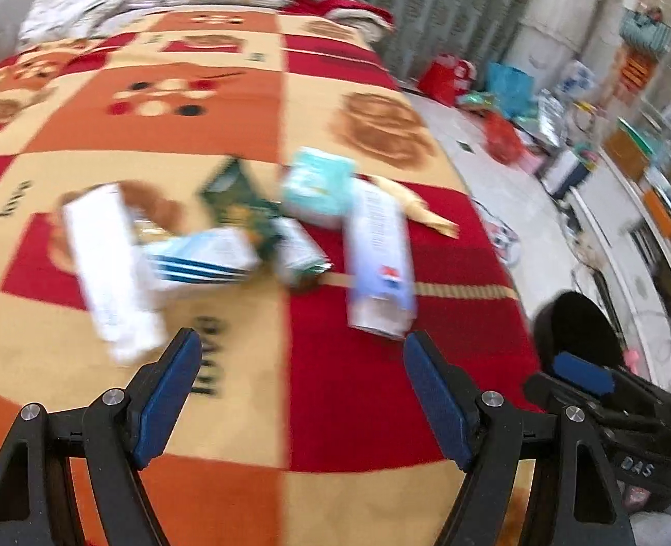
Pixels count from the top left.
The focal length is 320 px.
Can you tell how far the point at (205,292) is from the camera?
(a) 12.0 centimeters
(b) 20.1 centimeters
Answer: b
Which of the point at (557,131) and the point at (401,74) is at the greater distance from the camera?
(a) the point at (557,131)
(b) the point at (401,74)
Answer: b
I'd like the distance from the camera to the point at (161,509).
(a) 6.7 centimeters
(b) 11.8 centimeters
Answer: b
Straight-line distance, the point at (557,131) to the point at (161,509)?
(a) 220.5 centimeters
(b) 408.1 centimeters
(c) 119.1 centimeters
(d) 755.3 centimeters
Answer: a
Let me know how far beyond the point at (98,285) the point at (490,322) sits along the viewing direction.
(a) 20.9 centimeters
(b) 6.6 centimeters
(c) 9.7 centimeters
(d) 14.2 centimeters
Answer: c
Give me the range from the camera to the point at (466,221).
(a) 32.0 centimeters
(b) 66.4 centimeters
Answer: a
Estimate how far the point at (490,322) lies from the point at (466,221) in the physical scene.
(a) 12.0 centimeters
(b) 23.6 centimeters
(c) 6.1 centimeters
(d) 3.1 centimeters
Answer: a
